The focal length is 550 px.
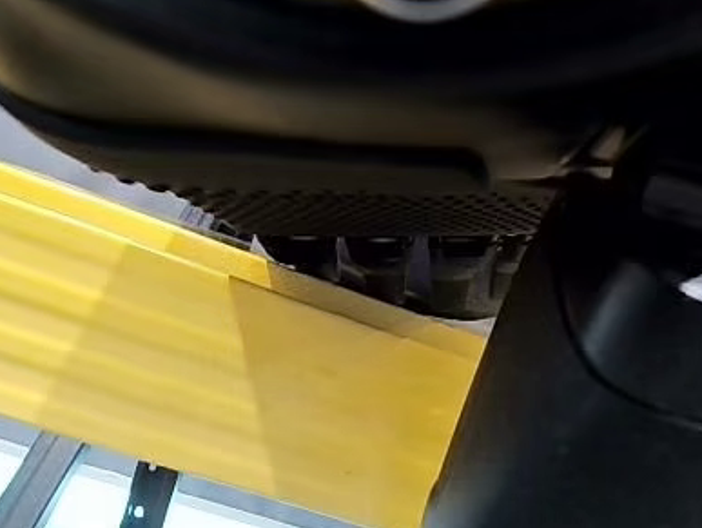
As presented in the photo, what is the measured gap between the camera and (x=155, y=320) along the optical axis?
4.83 inches

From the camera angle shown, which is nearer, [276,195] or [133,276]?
[276,195]

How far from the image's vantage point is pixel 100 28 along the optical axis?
5.1 cm

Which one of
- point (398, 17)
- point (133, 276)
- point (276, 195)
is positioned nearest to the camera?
point (398, 17)

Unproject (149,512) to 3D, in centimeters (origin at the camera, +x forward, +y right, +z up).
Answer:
(68.9, -25.1, -31.2)

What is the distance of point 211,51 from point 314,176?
0.017 meters

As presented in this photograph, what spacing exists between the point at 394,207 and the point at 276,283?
0.154 ft

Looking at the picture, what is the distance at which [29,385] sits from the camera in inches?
5.34

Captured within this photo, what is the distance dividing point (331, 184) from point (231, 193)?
0.048ft

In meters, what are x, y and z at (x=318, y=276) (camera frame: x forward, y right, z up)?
(0.116, -0.006, -0.003)

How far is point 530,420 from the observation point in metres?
0.062

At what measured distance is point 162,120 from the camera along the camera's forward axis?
0.060 meters

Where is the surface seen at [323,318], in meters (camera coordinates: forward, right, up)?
(0.112, -0.005, -0.011)

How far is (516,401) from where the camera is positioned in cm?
6.4

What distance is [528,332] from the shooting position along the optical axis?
6.5 cm

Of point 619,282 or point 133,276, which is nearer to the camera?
point 619,282

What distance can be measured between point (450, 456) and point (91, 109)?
0.202ft

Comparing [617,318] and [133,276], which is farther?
[133,276]

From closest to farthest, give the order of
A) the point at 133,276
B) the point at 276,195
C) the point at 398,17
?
1. the point at 398,17
2. the point at 276,195
3. the point at 133,276

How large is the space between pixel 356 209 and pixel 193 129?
0.024 meters

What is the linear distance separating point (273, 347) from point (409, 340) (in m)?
0.029

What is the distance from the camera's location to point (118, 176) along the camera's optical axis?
0.228 ft

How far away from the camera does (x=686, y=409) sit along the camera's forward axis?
51 mm
